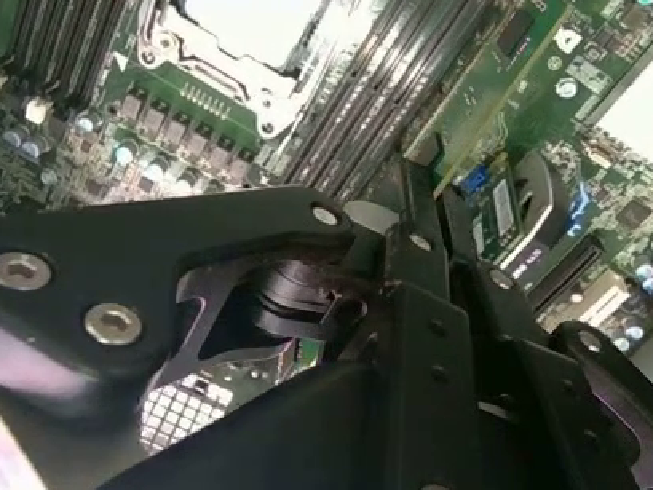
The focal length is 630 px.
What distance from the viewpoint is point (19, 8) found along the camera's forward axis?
259 mm

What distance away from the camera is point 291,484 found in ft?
0.223

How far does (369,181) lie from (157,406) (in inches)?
5.41

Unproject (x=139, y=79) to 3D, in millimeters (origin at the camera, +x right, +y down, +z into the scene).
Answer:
(-78, -70, 271)

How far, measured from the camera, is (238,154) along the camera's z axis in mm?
283

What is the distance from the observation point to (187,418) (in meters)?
0.291

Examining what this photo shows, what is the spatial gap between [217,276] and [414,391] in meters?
0.035

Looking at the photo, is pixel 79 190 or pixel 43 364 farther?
pixel 79 190

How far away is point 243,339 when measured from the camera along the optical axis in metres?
0.105

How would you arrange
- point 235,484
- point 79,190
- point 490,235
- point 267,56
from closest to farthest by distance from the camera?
point 235,484 → point 490,235 → point 267,56 → point 79,190

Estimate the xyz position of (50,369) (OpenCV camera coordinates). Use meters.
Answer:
(-0.028, 0.013, 0.068)

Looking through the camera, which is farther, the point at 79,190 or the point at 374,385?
the point at 79,190

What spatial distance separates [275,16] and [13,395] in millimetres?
199

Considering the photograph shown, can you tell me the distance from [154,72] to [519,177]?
156 millimetres

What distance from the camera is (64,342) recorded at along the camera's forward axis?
69 millimetres

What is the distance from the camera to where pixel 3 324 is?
68 millimetres

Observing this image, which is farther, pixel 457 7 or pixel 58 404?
pixel 457 7

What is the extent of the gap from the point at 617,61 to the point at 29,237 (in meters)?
0.225

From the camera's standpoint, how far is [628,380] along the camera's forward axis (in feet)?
0.357

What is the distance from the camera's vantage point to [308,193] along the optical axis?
0.119 meters

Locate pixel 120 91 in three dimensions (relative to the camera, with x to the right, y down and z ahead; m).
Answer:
(-0.088, -0.066, 0.276)

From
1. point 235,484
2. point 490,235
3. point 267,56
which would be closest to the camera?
point 235,484
